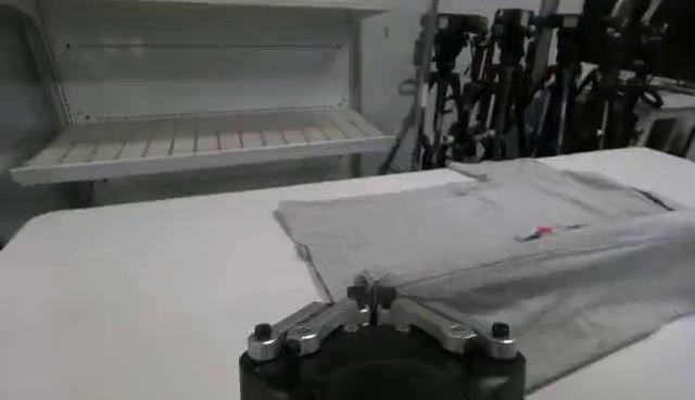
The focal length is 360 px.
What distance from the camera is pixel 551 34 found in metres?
1.39

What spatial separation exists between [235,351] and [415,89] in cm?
120.4

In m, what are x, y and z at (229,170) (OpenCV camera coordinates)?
(-0.413, -0.120, 1.247)

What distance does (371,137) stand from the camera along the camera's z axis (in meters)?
1.01

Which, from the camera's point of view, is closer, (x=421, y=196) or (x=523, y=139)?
(x=421, y=196)

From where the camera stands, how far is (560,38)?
4.247 feet

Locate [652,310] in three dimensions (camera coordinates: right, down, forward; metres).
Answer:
(0.299, 0.104, 0.350)

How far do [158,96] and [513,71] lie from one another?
3.881 feet

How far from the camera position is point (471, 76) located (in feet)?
3.46

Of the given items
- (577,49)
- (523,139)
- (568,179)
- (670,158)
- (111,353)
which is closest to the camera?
(111,353)

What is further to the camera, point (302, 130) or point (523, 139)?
point (523, 139)

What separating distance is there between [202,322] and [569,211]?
1.704 feet

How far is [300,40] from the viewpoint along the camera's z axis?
117.9 centimetres

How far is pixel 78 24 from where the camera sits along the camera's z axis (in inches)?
37.97

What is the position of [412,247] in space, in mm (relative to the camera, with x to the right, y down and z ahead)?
(78, 52, 443)

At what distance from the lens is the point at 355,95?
1300 millimetres

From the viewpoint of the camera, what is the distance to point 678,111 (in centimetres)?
140.9

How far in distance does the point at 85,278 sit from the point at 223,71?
0.93 meters

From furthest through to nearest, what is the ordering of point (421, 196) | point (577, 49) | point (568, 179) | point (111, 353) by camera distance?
point (577, 49) → point (568, 179) → point (421, 196) → point (111, 353)

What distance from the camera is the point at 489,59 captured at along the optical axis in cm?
115.5

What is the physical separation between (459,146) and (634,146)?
0.89 m

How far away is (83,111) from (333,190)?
93.2 centimetres

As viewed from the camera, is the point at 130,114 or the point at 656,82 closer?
the point at 130,114
